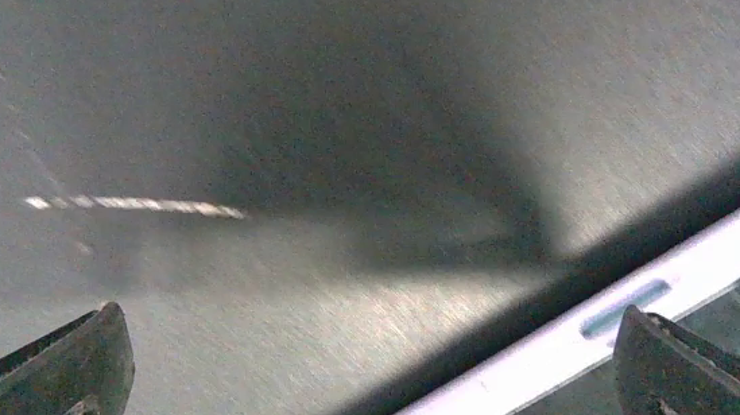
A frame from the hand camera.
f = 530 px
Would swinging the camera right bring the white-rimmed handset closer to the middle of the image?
yes
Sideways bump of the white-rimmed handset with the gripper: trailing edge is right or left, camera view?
left
